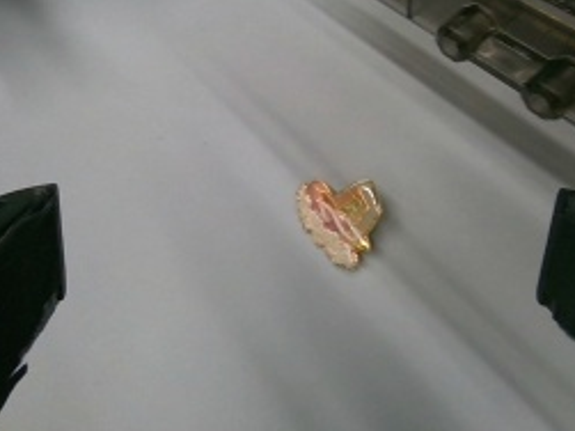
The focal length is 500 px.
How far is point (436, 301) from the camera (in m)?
0.174
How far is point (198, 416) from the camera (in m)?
0.172
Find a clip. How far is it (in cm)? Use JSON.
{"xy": [340, 218], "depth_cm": 18.9}
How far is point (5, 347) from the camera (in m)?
0.062
